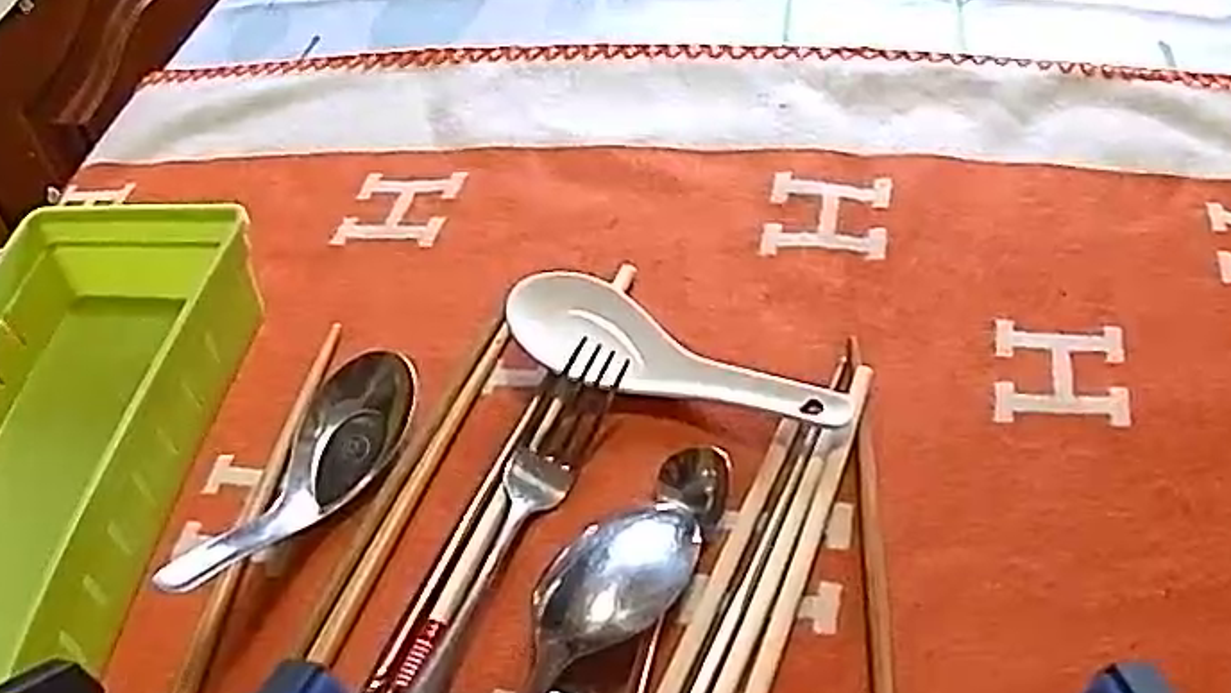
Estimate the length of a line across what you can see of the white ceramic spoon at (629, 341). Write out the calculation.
Physical size ≈ 12.2 cm
Edges: (507, 301), (854, 414)
Size in pixels = sqrt((854 - 507)^2 + (414 - 301)^2) = 365 px
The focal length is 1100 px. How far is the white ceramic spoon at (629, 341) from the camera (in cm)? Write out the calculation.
Depth = focal length * physical size / size in pixels = 1100 * 12.2 / 365 = 36.8 cm
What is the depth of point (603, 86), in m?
0.470
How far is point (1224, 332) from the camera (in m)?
0.356
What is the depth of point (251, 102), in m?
0.492
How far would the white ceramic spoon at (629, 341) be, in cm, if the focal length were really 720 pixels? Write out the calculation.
Depth = focal length * physical size / size in pixels = 720 * 12.2 / 365 = 24.1 cm
